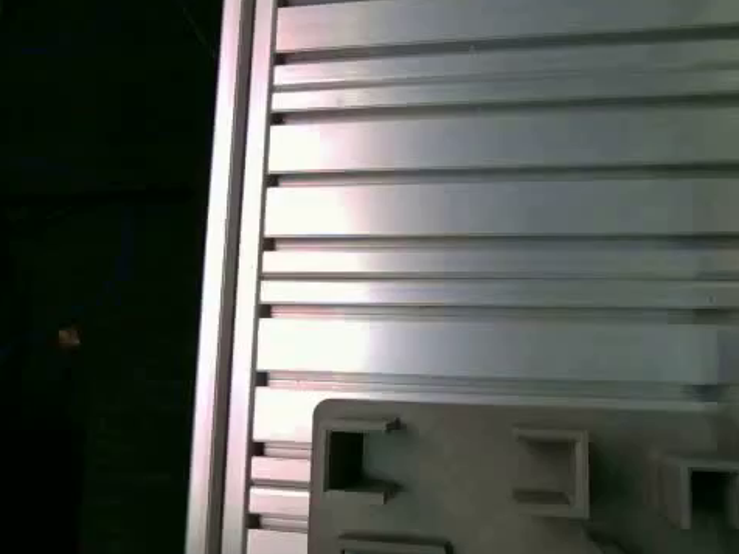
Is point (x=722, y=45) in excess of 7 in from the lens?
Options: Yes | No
Yes
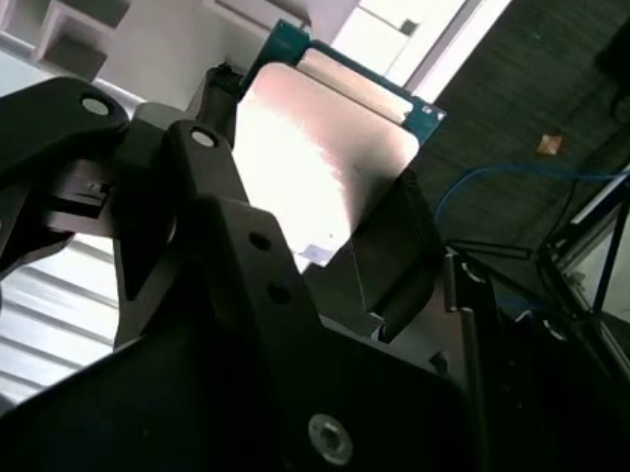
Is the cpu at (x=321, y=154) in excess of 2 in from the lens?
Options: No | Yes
Yes
